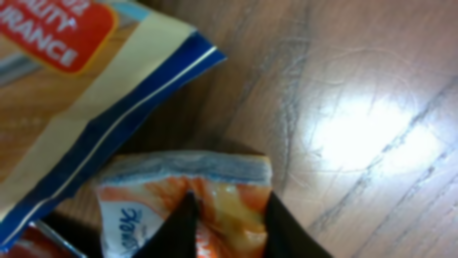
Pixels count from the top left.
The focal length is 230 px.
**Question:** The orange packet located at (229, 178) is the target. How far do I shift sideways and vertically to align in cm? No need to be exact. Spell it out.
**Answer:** Zero centimetres to the right / two centimetres up.

